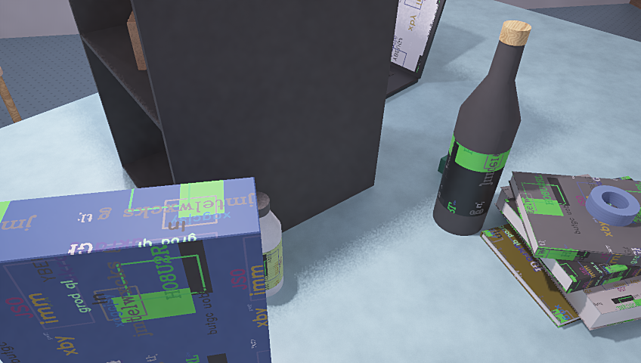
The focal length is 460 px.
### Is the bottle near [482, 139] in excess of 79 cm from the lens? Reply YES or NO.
NO

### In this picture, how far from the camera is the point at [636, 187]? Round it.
64 cm

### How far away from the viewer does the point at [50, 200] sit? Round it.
31 cm

